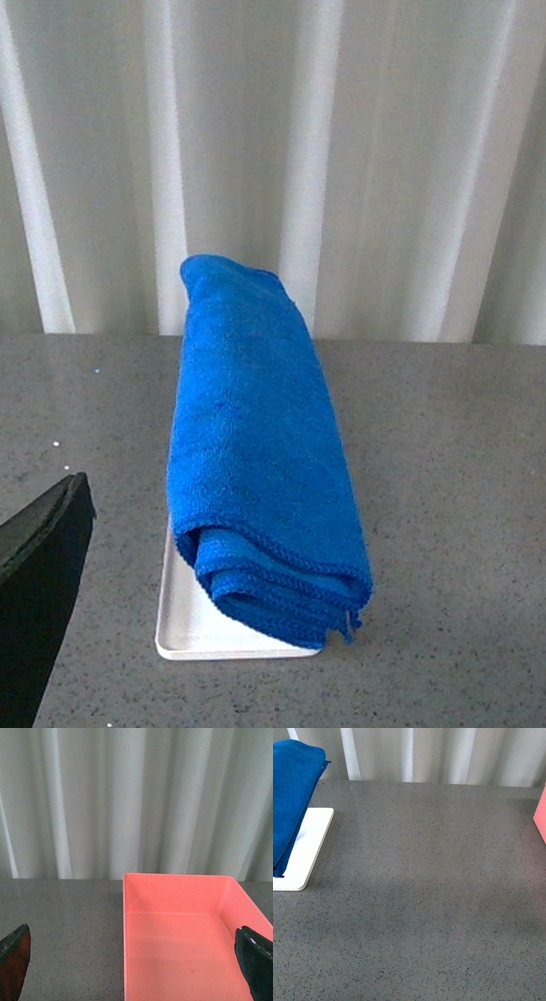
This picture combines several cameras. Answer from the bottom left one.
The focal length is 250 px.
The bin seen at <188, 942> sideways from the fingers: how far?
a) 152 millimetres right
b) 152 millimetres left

a) 152 millimetres right

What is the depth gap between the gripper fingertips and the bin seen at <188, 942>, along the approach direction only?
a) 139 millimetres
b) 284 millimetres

b) 284 millimetres

